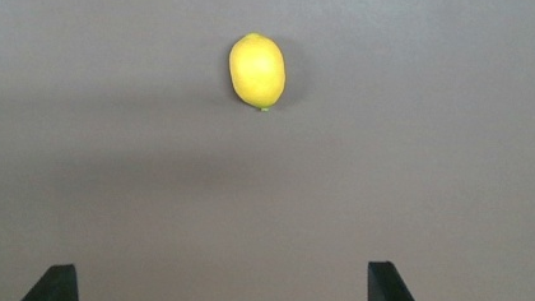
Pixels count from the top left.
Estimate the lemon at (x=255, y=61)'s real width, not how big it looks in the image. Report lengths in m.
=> 0.061 m.
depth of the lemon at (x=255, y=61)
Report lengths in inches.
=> 21.7 in.
